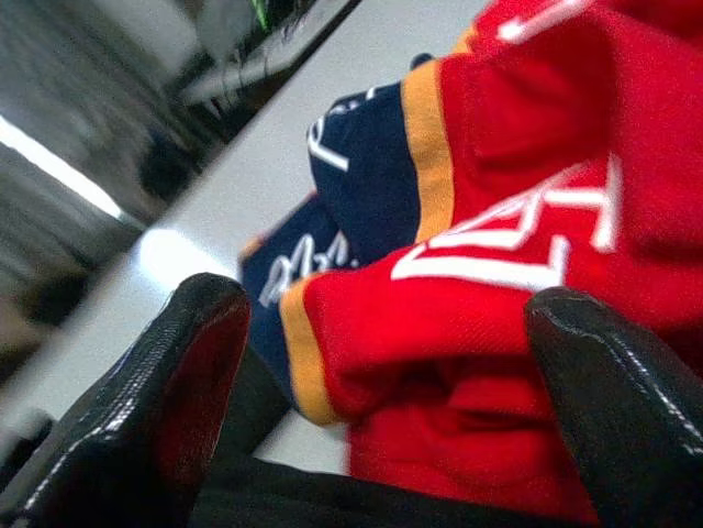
how far away is the spot at (339, 376) from the camera in this shot
Round it.
Answer: ~0.13 m
how far away is the spot at (344, 127) from the camera in this shot
Round it.
Answer: ~0.23 m
how far away is the spot at (558, 419) from the camera in this shot
Round it.
Answer: ~0.08 m
how far away is the spot at (454, 497) from the camera in this shot
Round it.
Answer: ~0.12 m
how far away is the spot at (481, 286) from the camera in this shot
Round it.
Answer: ~0.11 m
how far away is the spot at (302, 387) from the camera in this shot
Round it.
Answer: ~0.15 m
